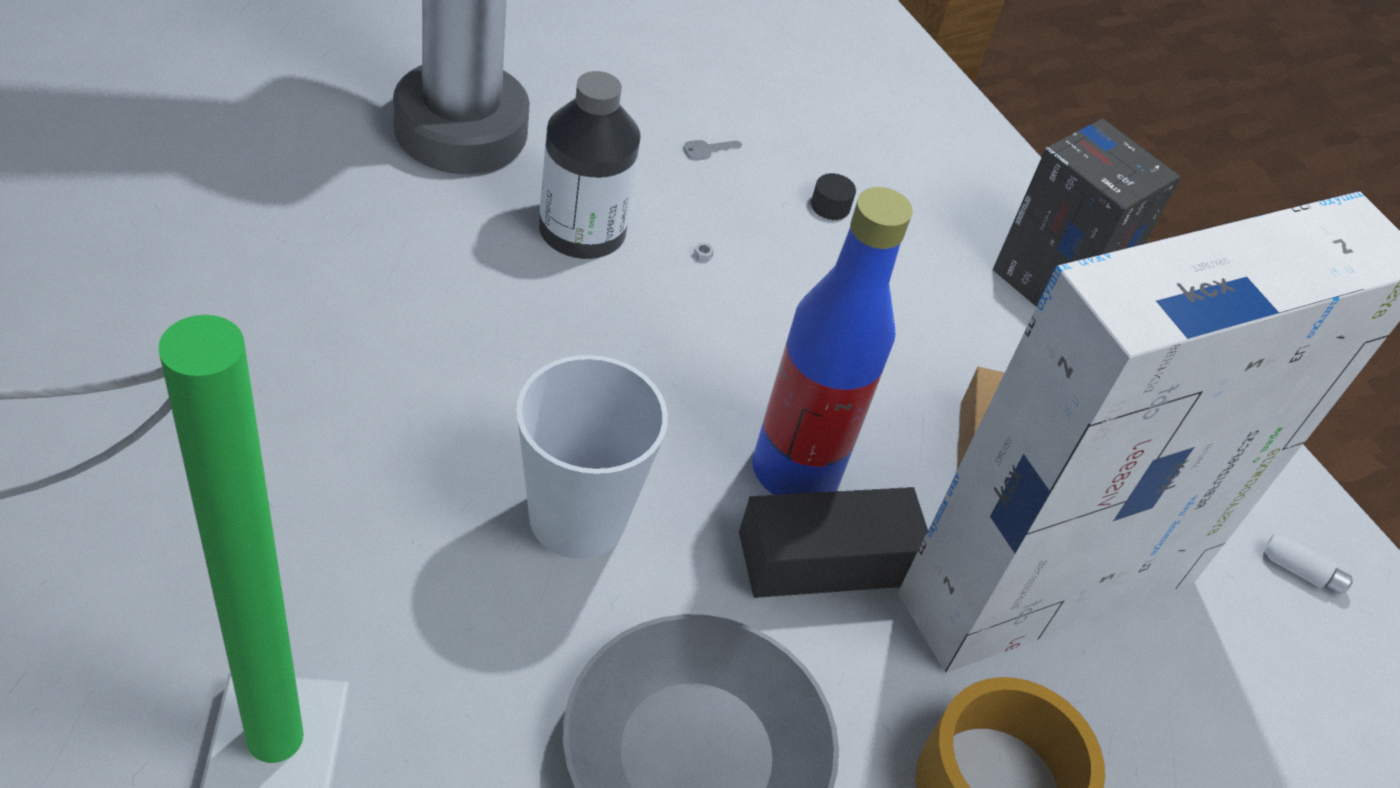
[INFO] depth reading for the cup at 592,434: 846 mm
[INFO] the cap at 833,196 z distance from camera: 1056 mm
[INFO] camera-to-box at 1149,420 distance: 670 mm
